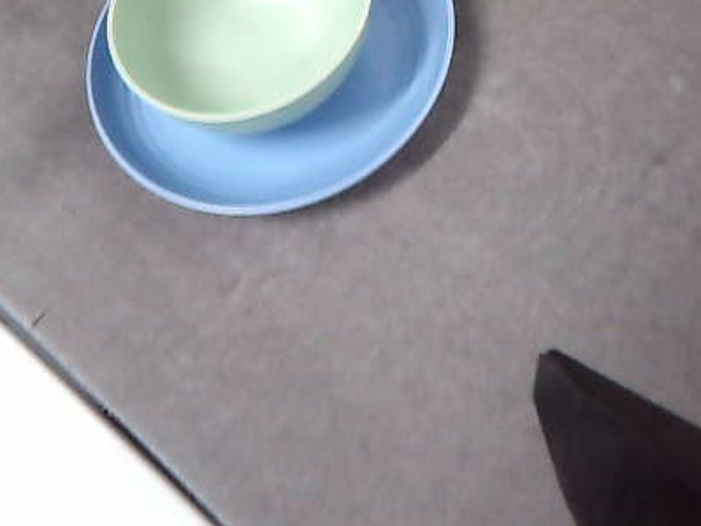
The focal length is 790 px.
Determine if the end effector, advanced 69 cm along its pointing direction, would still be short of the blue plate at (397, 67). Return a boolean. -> False
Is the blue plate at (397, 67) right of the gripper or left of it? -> My answer: right.
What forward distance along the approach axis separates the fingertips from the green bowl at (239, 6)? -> 34.7 cm ahead.
